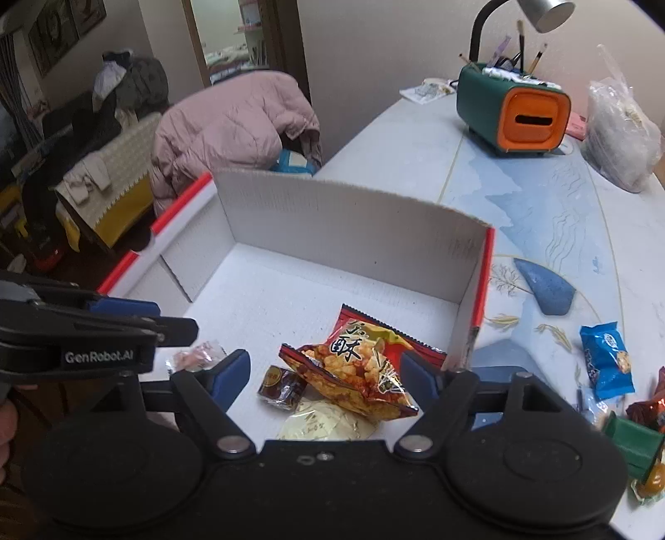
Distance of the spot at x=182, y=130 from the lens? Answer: 0.786 m
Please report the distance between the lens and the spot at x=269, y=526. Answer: 0.036 m
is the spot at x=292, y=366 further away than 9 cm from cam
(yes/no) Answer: Yes
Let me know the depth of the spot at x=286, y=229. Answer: 0.319 m
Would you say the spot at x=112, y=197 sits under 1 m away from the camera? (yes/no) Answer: No
